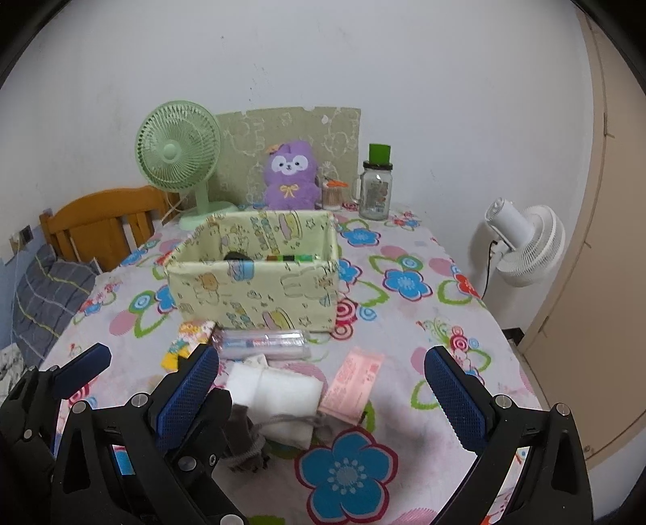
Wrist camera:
The 3D distance between the point at (449, 308) and the fabric box @ (258, 289) comes to 26.3 centimeters.
The fabric box @ (258, 289) sits 25.0 centimeters from the camera.
The camera sees the point at (157, 302) at a depth of 33.0 centimeters.
The distance between the lens and the point at (400, 426) is 19.2 centimeters.
